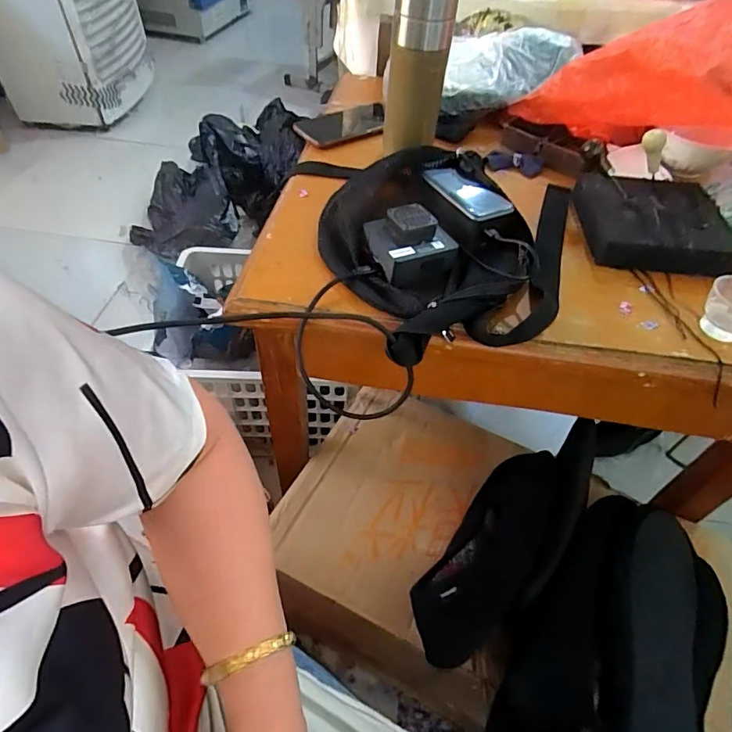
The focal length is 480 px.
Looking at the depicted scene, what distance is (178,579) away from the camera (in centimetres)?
29.8

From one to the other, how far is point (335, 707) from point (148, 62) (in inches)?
91.90

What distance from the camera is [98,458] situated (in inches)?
8.67

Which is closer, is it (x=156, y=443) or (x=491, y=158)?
(x=156, y=443)

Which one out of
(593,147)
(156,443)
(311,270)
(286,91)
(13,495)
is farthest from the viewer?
(286,91)

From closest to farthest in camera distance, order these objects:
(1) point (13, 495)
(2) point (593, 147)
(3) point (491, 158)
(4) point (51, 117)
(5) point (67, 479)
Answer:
1. (1) point (13, 495)
2. (5) point (67, 479)
3. (2) point (593, 147)
4. (3) point (491, 158)
5. (4) point (51, 117)

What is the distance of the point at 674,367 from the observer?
43.8 cm

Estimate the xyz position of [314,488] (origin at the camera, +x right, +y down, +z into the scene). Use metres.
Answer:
(-0.069, 0.165, 0.647)

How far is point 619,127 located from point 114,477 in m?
0.727

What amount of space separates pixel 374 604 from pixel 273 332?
1.112ft

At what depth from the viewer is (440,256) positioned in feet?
1.550

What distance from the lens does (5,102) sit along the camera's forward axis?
5.866 feet

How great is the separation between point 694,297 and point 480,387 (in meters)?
0.233

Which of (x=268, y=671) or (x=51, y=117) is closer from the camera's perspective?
(x=268, y=671)

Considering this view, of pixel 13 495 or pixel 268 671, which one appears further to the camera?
pixel 268 671

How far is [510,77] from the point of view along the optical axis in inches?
27.22

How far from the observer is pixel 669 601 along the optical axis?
1.585ft

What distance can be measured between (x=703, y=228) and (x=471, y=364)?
311mm

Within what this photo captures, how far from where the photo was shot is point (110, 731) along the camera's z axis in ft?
0.656

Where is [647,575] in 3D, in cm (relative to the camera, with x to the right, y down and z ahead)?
(29.2, 21.7, 49.8)

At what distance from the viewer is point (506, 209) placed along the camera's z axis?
49.8 cm

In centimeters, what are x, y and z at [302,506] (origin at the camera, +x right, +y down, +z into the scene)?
(-8.4, 18.5, 63.0)

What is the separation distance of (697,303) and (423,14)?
41.1 cm
